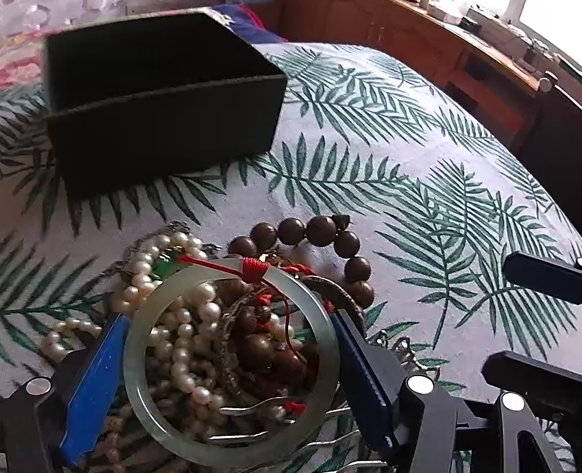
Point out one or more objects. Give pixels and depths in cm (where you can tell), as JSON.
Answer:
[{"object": "pale green jade bangle", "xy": [230, 355]}, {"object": "open black square box", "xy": [162, 99], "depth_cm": 14.1}]

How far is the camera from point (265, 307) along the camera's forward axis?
5.44 inches

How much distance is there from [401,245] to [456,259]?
0.043 metres

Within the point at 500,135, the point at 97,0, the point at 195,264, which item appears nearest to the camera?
the point at 195,264

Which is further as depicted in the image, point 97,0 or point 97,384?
point 97,0

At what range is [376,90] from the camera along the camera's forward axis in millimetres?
330

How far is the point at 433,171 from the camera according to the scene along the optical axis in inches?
10.21

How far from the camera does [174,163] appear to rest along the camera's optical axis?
17.7 centimetres

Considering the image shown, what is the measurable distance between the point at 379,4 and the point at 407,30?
18.1cm

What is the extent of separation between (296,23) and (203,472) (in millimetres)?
1939

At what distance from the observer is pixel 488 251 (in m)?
0.219

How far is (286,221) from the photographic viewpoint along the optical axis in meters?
0.168

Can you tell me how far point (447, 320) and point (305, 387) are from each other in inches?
3.74

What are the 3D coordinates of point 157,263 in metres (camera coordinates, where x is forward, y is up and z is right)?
(0.142, -0.012, -0.058)

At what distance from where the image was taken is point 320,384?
0.103m

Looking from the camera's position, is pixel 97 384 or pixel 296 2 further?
pixel 296 2

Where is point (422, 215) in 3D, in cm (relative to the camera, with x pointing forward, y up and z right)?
(22.1, 1.3, 8.9)

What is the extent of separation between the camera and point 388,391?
77 millimetres
